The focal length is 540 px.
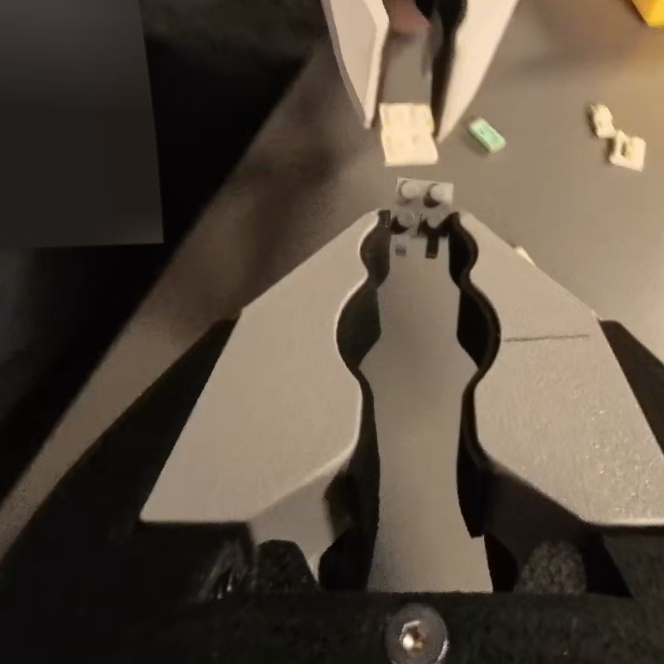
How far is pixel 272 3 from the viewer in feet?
0.848

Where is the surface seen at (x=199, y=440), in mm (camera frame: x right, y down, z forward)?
(-17, 14, 81)

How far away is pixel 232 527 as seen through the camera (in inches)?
2.75

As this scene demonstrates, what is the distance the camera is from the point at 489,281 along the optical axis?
101 millimetres

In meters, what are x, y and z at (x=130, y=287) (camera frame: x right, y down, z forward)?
(-0.109, -0.029, 0.326)

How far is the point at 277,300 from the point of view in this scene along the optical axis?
103 millimetres

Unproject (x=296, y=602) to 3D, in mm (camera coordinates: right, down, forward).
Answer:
(-3, 26, 58)

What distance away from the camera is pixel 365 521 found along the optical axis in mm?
174

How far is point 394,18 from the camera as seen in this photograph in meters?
0.226

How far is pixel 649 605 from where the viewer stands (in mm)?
55

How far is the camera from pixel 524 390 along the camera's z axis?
0.261ft

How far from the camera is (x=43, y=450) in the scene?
7.70 inches
